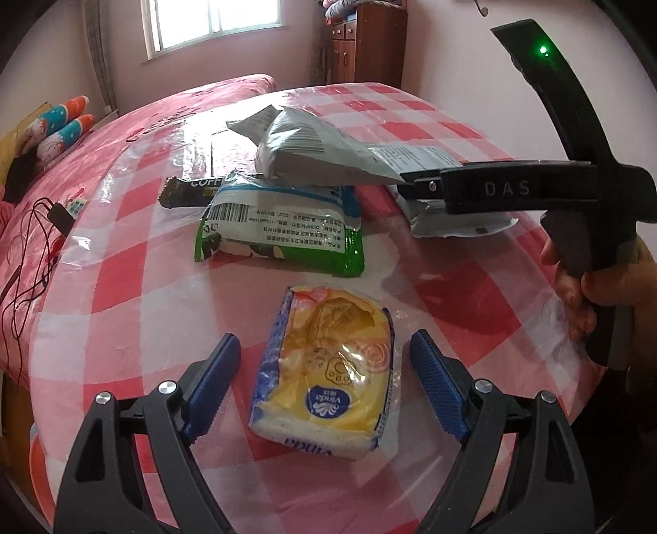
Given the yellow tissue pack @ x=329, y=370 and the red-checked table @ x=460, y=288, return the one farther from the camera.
The red-checked table
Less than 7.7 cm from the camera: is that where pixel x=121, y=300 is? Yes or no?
No
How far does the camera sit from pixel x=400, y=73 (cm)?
116.3 cm
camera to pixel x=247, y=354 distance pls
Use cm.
11.7 cm
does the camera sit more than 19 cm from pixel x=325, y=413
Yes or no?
No
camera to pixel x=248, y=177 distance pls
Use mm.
146 mm
